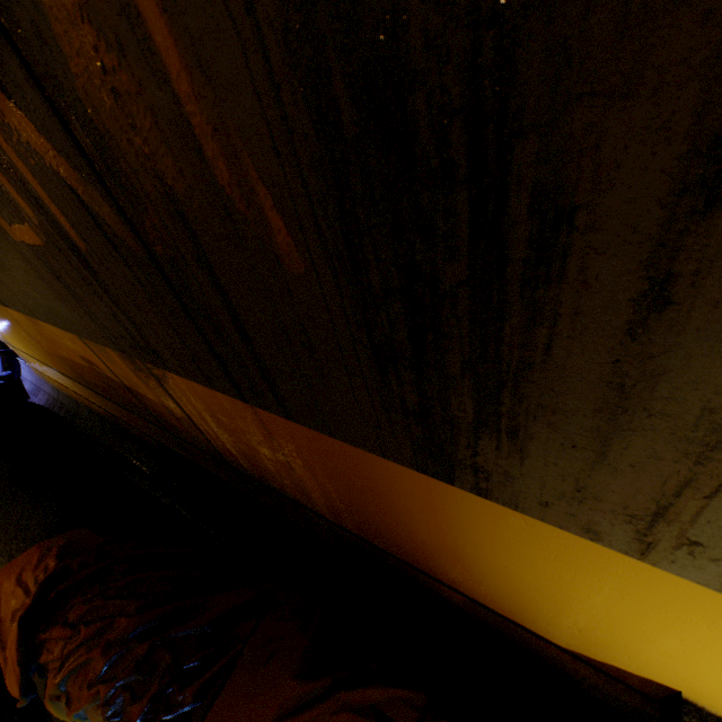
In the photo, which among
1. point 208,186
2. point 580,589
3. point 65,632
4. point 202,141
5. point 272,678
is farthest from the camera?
point 65,632

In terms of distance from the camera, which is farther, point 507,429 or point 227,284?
point 227,284

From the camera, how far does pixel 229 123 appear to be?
23.6 inches

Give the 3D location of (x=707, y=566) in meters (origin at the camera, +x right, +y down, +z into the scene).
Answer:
(0.69, 0.41, 0.72)

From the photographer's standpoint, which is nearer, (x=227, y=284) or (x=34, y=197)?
(x=227, y=284)

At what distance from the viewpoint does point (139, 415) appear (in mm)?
3252

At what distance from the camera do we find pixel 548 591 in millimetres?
1193

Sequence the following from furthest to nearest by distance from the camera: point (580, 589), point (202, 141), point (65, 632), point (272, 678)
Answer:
point (65, 632)
point (272, 678)
point (580, 589)
point (202, 141)

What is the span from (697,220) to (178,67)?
2.45 ft

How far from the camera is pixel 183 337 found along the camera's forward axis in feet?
4.51

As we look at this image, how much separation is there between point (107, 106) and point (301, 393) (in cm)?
82

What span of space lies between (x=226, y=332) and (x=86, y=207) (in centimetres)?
54

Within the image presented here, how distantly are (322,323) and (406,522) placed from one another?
1009 mm

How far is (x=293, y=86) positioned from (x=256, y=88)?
2.8 inches

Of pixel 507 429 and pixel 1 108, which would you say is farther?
pixel 1 108

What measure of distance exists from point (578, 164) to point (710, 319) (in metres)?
0.25

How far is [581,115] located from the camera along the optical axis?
37 cm

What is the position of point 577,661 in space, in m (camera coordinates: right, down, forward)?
(0.91, 1.27, 1.52)

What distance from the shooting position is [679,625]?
92cm

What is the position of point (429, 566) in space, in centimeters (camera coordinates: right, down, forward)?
(32, 98, 171)

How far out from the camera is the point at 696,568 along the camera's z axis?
74 cm

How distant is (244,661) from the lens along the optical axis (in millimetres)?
1333

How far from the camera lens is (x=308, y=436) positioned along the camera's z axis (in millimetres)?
1383
